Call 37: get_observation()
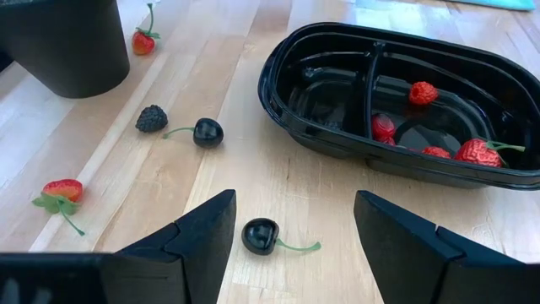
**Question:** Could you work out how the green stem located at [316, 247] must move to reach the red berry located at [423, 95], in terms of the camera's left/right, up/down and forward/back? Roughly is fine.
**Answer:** right 12 centimetres, up 13 centimetres and forward 8 centimetres

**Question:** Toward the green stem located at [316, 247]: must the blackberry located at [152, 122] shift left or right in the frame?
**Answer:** right

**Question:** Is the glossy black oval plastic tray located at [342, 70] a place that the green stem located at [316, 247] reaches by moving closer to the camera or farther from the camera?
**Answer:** farther

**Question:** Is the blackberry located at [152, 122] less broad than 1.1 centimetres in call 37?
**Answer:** nope

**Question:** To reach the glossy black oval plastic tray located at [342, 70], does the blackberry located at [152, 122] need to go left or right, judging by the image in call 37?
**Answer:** right

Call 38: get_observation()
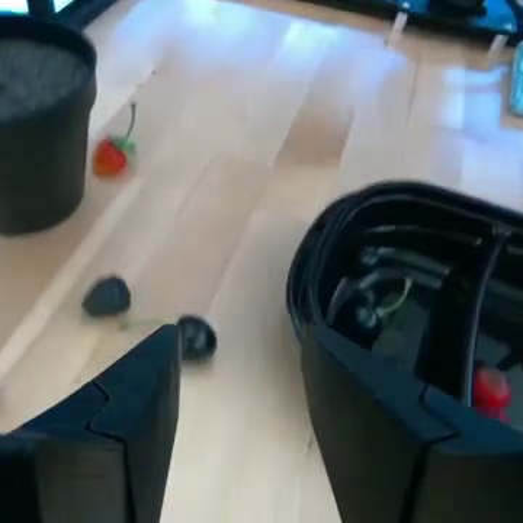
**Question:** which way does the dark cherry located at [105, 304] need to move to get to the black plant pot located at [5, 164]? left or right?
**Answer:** left

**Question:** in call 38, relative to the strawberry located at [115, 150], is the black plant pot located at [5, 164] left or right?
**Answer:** left

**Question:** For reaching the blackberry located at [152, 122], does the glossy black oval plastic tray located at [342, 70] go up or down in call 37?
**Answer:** down

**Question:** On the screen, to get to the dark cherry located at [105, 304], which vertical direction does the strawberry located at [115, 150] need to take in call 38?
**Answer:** down

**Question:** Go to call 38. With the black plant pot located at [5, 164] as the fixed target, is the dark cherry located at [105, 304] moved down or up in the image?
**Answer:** up

